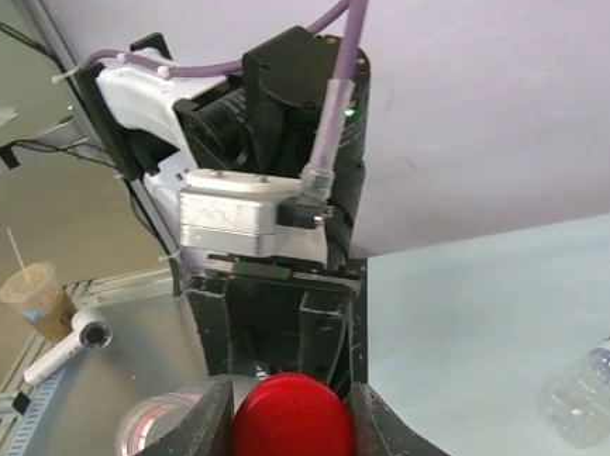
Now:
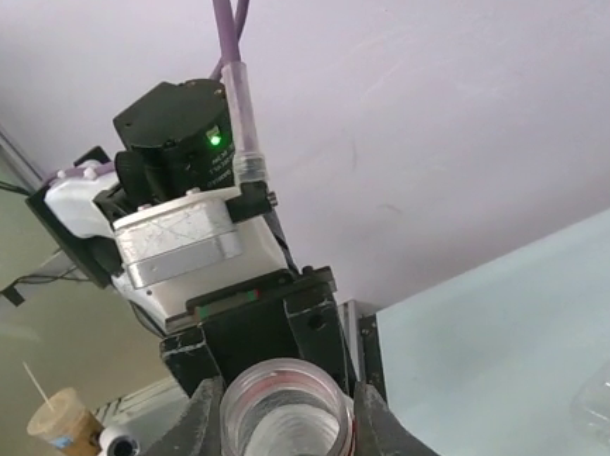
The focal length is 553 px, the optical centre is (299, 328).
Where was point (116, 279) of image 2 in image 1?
[149, 177]
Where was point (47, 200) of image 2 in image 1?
[99, 80]
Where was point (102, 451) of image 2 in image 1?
[73, 331]
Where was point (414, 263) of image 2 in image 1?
[414, 219]
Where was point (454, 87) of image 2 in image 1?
[503, 61]
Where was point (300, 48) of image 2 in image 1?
out of view
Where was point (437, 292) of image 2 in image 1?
[430, 252]
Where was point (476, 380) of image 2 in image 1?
[454, 346]
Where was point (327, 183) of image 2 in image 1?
hidden
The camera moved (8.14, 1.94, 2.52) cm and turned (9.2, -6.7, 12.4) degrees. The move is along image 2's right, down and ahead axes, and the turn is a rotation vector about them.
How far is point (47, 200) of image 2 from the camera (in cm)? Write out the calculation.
Same point in image 1: (99, 80)
Lens distortion: small
With the camera's turn undone = (99, 80) rotated by (-9.2, 6.7, -12.4) degrees = (142, 224)
Shift in x = 142 - 47 = 95 px
Pixels from centre = 142 - 299 = -157 px
Depth = (focal length * move right - pixels from centre * move ahead) / shift = (553 * 8.14 - (-157) * 2.52) / 95 = (4501.42 - (-395.64)) / 95 = 4897.06 / 95 = 51.5 cm
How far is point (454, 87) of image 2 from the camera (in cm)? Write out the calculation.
Same point in image 1: (503, 61)
Lens distortion: small
With the camera's turn undone = (503, 61) rotated by (-9.2, 6.7, -12.4) degrees = (510, 112)
Shift in x = 510 - 454 = 56 px
Pixels from centre = 510 - 299 = 211 px
Depth = (focal length * move right - pixels from centre * move ahead) / shift = (553 * 8.14 - 211 * 2.52) / 56 = (4501.42 - 531.72) / 56 = 3969.7 / 56 = 70.9 cm
